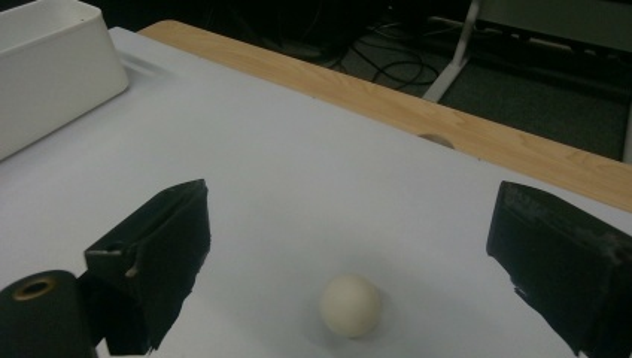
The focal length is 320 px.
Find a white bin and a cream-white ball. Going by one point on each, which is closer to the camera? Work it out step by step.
White bin: pixel (61, 70), depth: about 34.0 cm
Cream-white ball: pixel (349, 300), depth: about 20.1 cm
Comparison: 20.1 < 34.0
Closer: cream-white ball
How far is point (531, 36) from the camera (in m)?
1.706
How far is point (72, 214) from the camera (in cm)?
29.0
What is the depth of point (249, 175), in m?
0.318
